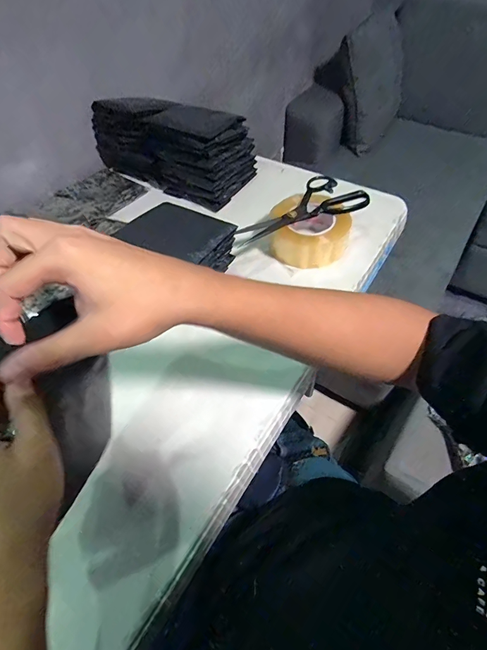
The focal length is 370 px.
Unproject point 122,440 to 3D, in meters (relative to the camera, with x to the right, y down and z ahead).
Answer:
(-0.144, 0.137, 0.435)

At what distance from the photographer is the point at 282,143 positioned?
4.742 feet

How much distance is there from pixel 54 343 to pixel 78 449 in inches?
8.93

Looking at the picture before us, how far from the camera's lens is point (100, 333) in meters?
0.235

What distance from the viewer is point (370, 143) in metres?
1.460

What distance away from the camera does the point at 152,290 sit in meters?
0.248

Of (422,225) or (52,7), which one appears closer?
(52,7)

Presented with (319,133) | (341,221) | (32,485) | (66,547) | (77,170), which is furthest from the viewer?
(319,133)

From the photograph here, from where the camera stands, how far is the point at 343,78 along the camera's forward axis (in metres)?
1.349

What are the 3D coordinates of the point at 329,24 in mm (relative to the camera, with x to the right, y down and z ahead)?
(280, -978, 1240)

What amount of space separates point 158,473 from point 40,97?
69.3 centimetres

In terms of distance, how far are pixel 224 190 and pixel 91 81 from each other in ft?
1.129

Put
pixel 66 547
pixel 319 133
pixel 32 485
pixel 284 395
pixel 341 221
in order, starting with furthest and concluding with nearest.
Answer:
pixel 319 133
pixel 341 221
pixel 284 395
pixel 66 547
pixel 32 485

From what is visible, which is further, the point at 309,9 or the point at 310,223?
the point at 309,9

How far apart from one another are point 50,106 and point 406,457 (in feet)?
3.299

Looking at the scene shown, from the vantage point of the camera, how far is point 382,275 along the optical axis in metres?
1.180

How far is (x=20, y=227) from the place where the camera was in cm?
25.5

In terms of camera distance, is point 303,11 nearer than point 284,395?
No

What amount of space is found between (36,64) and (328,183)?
555 millimetres

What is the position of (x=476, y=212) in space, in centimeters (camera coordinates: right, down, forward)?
(74.8, -36.1, 121.0)

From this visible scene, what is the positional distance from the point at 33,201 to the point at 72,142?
0.154 m

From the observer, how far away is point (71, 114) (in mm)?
735

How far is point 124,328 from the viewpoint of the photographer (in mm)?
239
